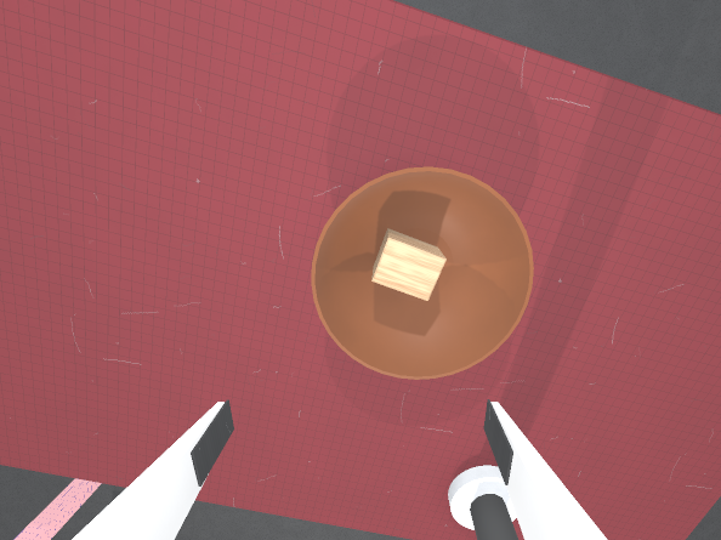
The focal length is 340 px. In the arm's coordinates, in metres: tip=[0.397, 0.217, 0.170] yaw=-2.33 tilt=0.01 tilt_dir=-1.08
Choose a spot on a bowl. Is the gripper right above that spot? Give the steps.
Bowl: pixel (461, 294)
Where the gripper would land: (372, 281)
Gap right in the image: about 0.086 m
Gap up in the image: about -0.028 m
Image right, in the arm's axes = (cos(yaw), sin(yaw)) = (cos(-2.33), sin(-2.33)) = (-0.688, -0.725)
Image up, in the arm's axes = (-sin(yaw), cos(yaw)) = (0.725, -0.688)
Move = gap right * image right + gap up * image up = 0.086 * (-0.688, -0.725) + (-0.028) * (0.725, -0.688) = (-0.079, -0.043) m
Target = tip + move = (0.397, 0.217) + (-0.079, -0.043) = (0.318, 0.174) m
Distance to move = sqrt((-0.079)^2 + (-0.043)^2) = 0.090 m
Lined up (within 0.02 m)? 0.090 >= 0.02, so no
